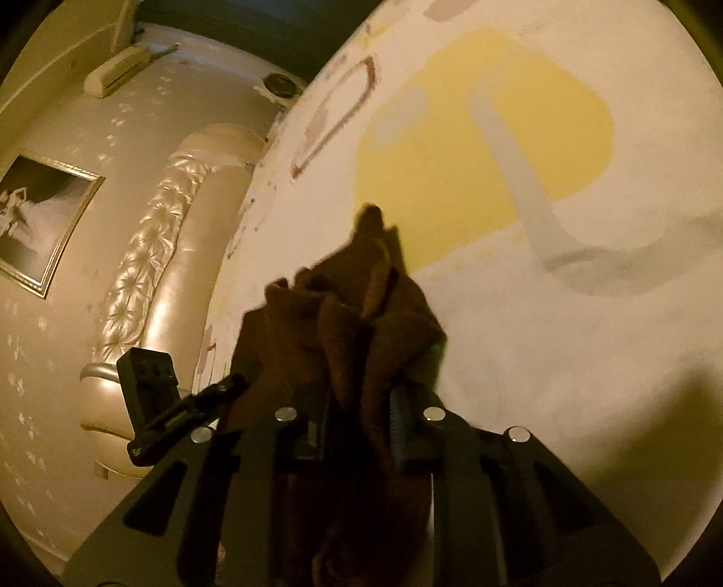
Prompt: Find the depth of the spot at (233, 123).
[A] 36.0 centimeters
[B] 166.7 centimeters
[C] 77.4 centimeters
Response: [B] 166.7 centimeters

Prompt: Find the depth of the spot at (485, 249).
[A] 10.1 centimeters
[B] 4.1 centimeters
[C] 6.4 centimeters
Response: [A] 10.1 centimeters

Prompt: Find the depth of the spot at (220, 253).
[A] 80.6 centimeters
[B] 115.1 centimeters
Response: [B] 115.1 centimeters

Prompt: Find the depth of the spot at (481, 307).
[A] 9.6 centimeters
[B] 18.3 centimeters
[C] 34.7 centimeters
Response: [A] 9.6 centimeters

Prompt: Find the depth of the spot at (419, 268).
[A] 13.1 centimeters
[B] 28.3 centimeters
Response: [A] 13.1 centimeters

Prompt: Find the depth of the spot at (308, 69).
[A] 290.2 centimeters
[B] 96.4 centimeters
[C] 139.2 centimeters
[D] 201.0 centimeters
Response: [D] 201.0 centimeters

